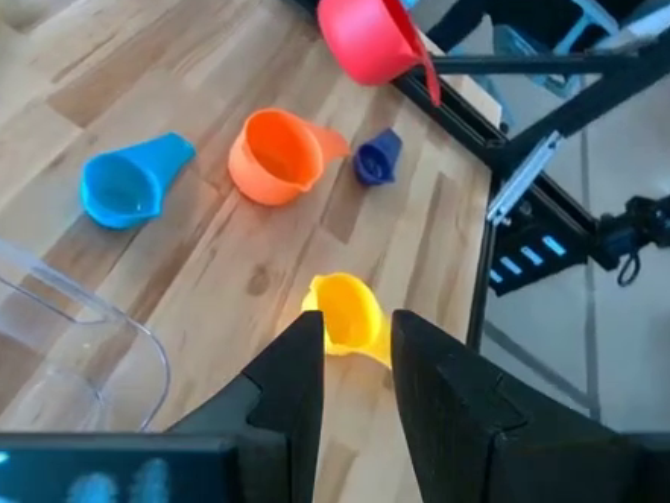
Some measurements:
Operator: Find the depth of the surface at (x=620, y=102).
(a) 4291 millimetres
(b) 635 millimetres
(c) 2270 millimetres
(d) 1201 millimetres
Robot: (b) 635 millimetres
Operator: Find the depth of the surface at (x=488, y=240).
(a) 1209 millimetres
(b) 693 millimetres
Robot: (b) 693 millimetres
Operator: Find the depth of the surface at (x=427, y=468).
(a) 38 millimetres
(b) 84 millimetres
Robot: (b) 84 millimetres
